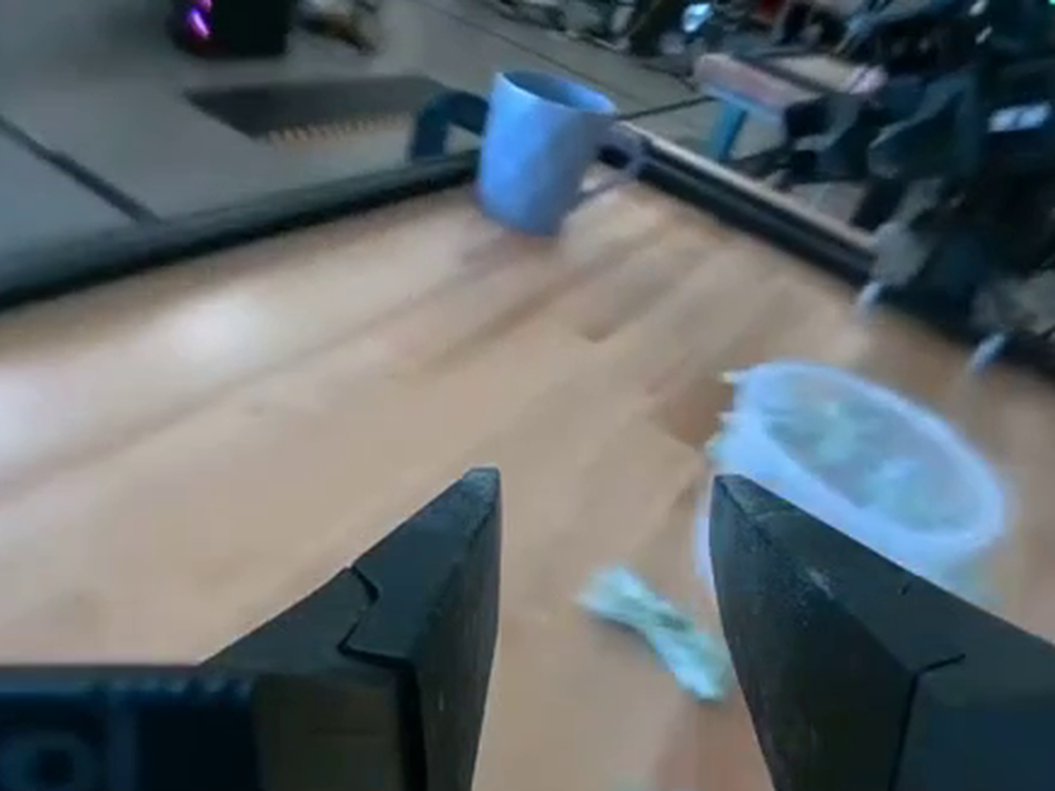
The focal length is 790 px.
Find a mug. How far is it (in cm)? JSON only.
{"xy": [552, 126], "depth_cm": 53.8}
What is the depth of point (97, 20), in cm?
348.9
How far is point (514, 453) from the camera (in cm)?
37.1
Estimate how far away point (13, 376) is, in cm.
31.4
